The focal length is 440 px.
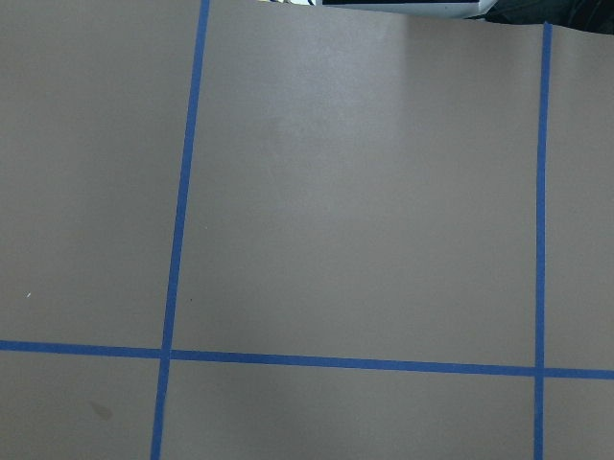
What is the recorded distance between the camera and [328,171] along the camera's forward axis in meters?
0.491

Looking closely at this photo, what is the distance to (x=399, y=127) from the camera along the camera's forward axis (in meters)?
0.502

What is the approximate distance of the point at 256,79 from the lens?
49.7 centimetres

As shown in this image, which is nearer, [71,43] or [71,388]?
[71,388]

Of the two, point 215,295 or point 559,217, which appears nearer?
point 215,295

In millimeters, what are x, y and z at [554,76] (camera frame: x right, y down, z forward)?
(290, -179, 519)

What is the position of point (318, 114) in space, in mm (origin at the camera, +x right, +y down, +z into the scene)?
(12, -128, 497)

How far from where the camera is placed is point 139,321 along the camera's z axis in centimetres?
46.1

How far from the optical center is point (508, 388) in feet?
1.567

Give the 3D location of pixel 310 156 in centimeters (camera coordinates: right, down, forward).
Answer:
(0.3, -8.0, 49.2)

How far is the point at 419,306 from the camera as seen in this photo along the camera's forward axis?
0.481 metres

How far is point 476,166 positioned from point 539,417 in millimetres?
283

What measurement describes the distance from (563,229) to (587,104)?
0.501 feet

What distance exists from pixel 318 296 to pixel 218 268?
11.2 cm

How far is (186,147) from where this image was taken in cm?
48.4

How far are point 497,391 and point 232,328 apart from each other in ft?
0.960

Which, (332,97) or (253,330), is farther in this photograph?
(332,97)

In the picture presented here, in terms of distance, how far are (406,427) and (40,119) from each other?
0.512 m

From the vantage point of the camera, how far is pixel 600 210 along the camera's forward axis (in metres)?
0.506

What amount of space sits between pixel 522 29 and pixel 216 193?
0.407 meters

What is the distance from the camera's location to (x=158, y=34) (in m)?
0.496
